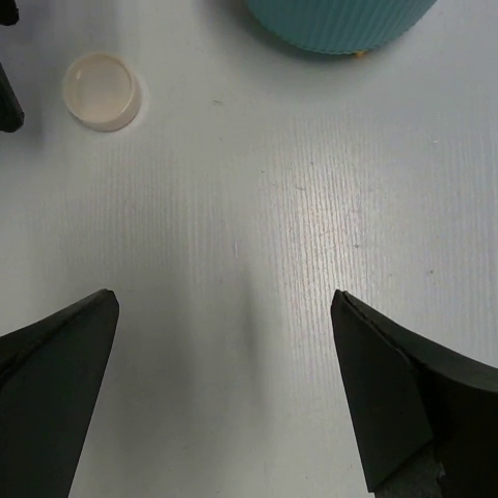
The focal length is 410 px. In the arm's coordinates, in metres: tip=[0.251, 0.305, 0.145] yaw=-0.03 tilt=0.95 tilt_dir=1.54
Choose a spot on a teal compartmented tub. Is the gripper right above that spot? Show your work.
Teal compartmented tub: at (329, 26)
Going straight down, the gripper lands at: (232, 290)
Offset right in the image ≈ 0.054 m
Offset up in the image ≈ 0.152 m
Image right, in the arm's axes = (cos(yaw), sin(yaw)) = (cos(-0.03), sin(-0.03)) = (1.000, -0.030)
Image up, in the arm's axes = (-sin(yaw), cos(yaw)) = (0.030, 1.000)
Move = offset right · image right + offset up · image up = 0.054 · (1.000, -0.030) + 0.152 · (0.030, 1.000) = (0.059, 0.150) m
Target = tip + move = (0.251, 0.305) + (0.059, 0.150) = (0.310, 0.455) m
Length of the move = √(0.059² + 0.150²) = 0.161 m
Lined up (within 0.02 m)? 0.161 ≥ 0.02, so no
